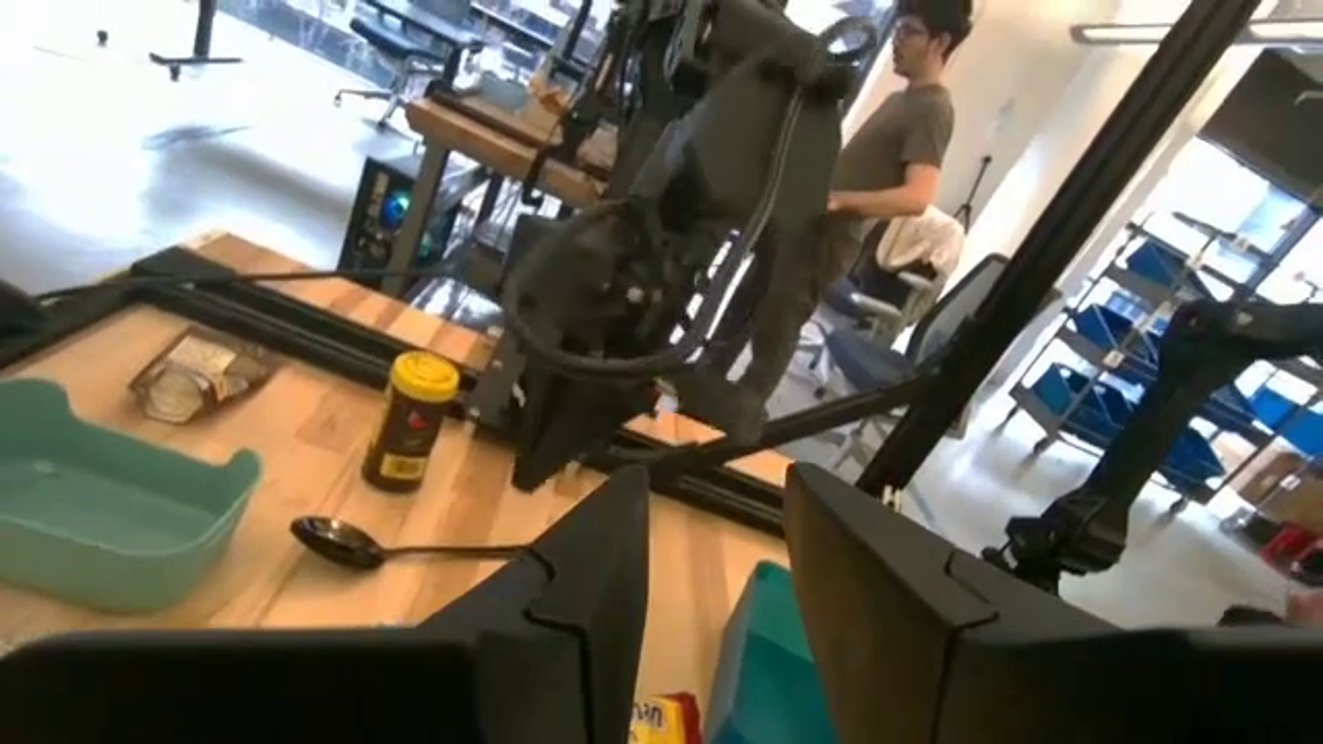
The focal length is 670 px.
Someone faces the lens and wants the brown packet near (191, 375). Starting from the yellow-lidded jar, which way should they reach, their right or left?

right

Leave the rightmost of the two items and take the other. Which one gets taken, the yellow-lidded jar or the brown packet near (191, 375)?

the brown packet

